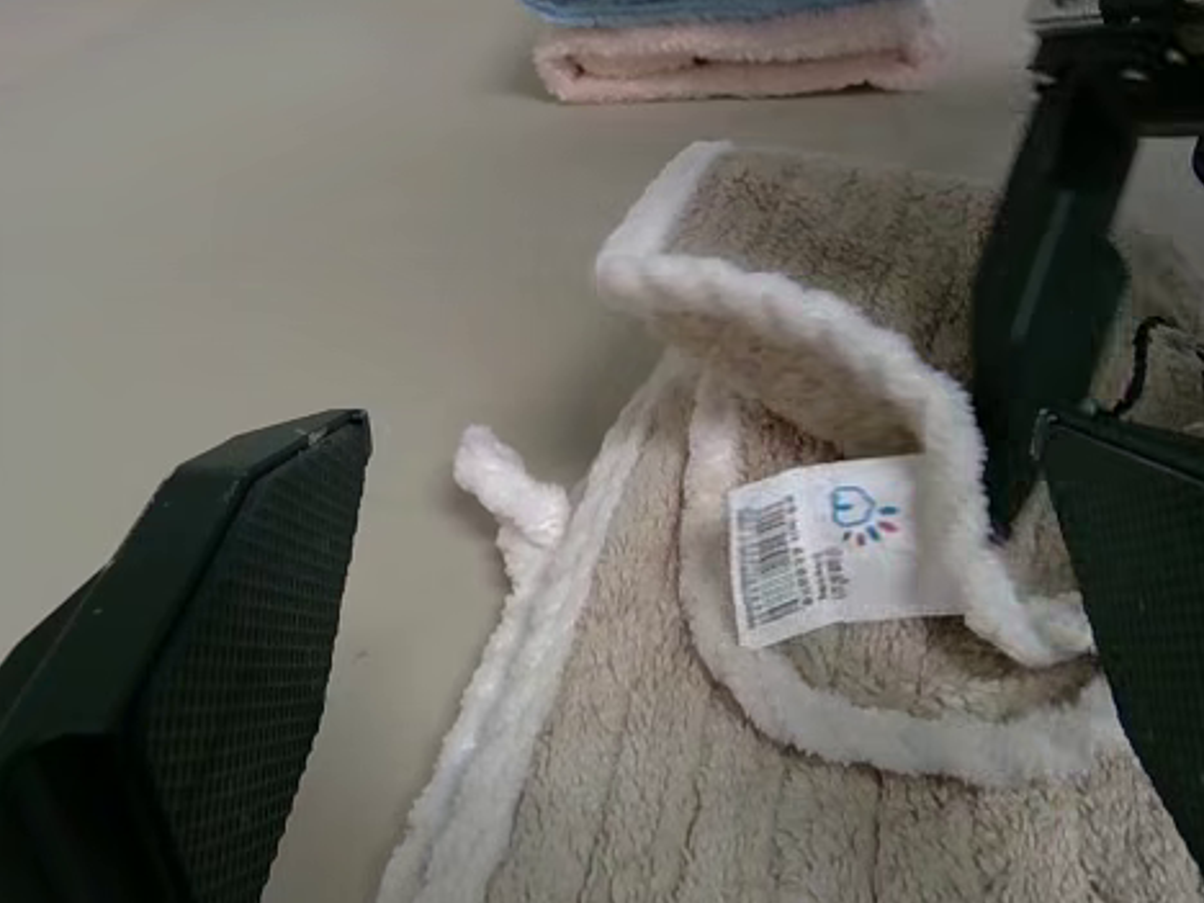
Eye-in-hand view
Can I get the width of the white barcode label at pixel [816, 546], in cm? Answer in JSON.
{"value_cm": 2.7}
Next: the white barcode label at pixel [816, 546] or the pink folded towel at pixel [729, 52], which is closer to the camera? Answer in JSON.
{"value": "white barcode label"}
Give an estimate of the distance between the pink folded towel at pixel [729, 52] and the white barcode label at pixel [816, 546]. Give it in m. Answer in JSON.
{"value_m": 0.276}
